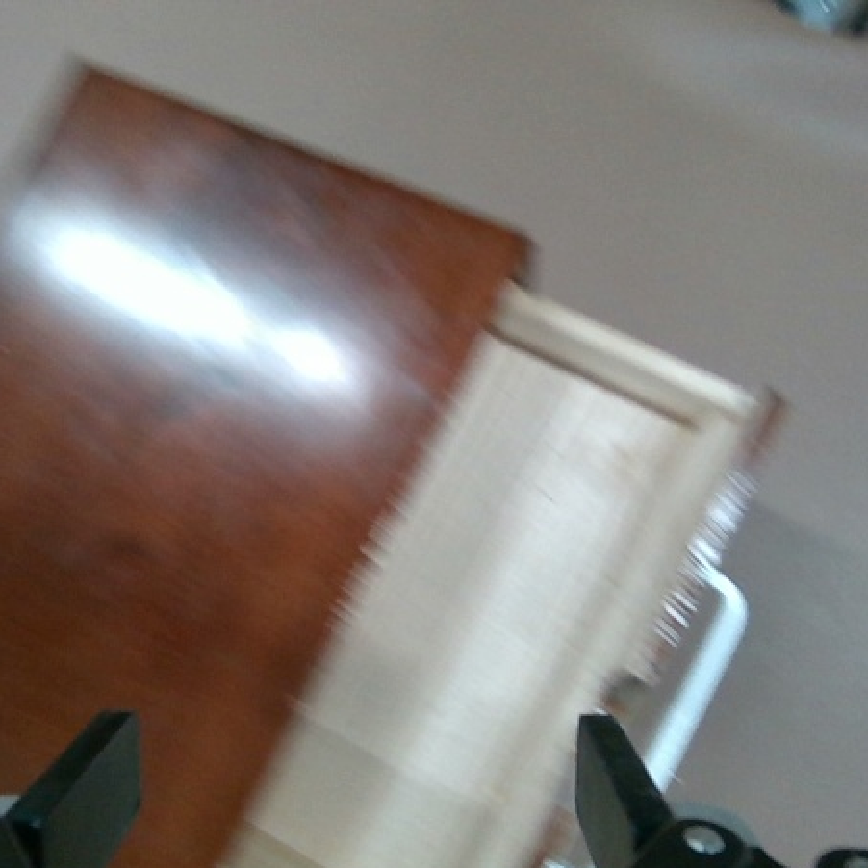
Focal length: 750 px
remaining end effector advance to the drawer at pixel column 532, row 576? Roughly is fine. 24 cm.
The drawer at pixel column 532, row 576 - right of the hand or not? Yes.
